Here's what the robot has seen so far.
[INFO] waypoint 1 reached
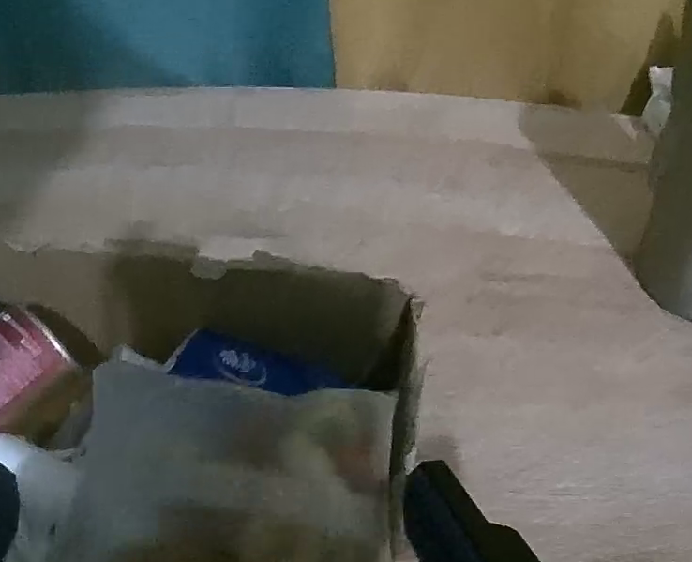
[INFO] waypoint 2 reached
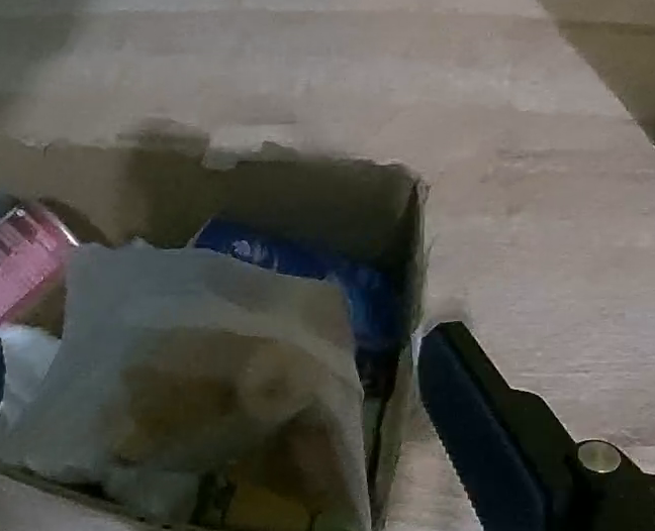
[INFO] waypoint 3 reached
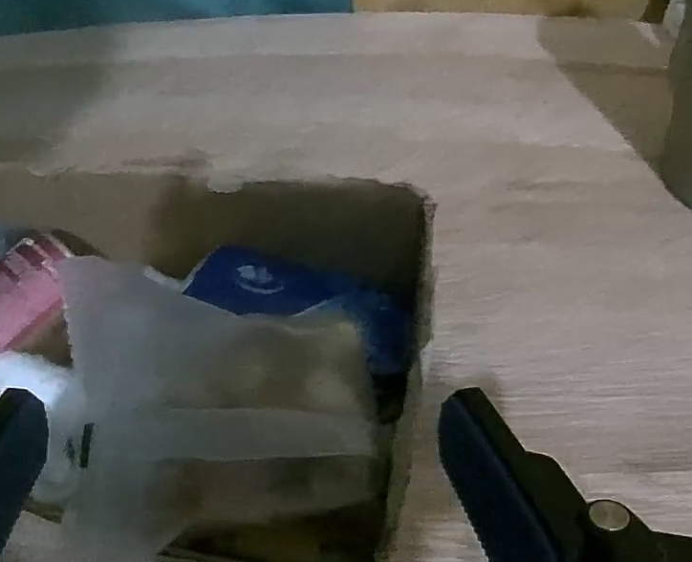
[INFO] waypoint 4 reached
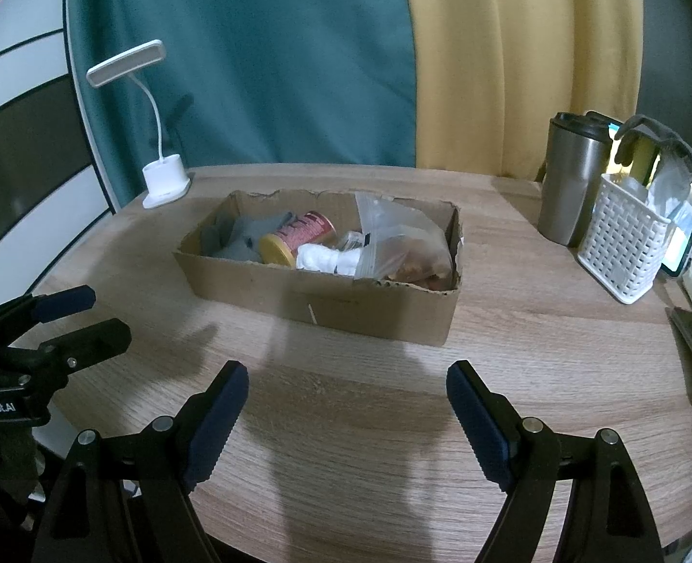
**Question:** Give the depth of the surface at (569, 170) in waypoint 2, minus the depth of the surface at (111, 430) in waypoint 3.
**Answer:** 180 millimeters

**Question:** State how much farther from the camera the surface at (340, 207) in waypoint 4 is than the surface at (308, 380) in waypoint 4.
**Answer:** 86 millimeters

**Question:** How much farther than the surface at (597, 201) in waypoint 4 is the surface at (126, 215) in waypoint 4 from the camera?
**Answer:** 274 millimeters

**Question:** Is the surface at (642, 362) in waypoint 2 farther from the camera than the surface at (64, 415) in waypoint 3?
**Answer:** Yes

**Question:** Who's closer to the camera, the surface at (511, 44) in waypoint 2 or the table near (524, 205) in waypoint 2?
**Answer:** The table near (524, 205) in waypoint 2

